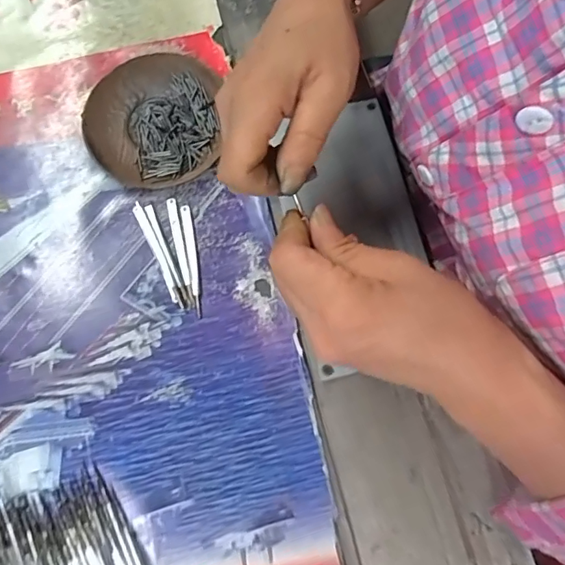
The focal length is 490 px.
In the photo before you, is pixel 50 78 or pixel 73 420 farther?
pixel 50 78

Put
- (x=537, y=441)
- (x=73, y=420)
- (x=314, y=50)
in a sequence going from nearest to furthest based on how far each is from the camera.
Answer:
(x=314, y=50) < (x=537, y=441) < (x=73, y=420)

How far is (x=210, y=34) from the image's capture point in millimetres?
399

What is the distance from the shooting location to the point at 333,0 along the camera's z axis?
252mm

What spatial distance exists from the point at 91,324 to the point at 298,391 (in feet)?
0.510

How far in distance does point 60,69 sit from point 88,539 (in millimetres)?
354

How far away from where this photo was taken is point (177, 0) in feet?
1.305

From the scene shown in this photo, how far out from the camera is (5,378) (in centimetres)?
33.7

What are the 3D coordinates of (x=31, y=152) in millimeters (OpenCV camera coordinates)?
(-207, -107, 364)

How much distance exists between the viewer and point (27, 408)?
0.337m

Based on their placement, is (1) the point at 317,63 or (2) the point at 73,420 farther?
(2) the point at 73,420

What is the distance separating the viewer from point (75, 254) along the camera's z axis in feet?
1.167

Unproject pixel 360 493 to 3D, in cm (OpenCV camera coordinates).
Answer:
(4.5, 13.3, 35.5)

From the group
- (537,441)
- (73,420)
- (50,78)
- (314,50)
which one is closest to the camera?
(314,50)

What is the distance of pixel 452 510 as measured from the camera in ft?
1.192

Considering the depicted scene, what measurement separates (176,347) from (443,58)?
0.252 metres

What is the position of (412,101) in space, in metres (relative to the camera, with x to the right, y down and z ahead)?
(0.080, -0.117, 0.318)

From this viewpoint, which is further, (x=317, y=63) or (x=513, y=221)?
(x=513, y=221)

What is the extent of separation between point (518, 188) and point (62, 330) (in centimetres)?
30.2

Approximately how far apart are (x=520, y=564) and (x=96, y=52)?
0.475 metres

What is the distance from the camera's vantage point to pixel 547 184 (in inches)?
10.05

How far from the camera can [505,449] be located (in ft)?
0.884

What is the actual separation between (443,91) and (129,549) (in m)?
0.341
